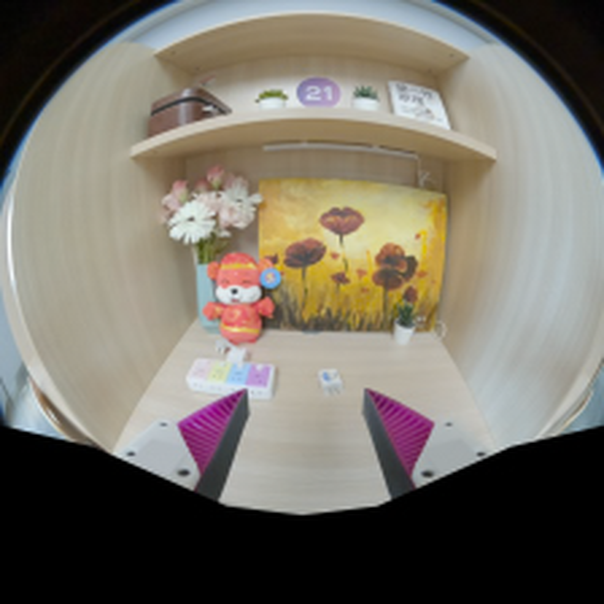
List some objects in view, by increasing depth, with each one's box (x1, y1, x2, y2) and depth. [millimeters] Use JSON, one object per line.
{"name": "white power strip", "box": [186, 359, 275, 399], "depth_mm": 442}
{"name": "small white box", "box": [318, 369, 342, 396], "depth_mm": 448}
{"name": "flower bouquet", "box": [159, 164, 262, 332], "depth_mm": 472}
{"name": "red plush toy", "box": [202, 253, 280, 345], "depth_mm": 540}
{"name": "small potted plant", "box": [394, 286, 418, 345], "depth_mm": 562}
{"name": "blue vase", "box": [197, 264, 218, 334], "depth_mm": 570}
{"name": "poppy flower painting", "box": [259, 178, 448, 332], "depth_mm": 573}

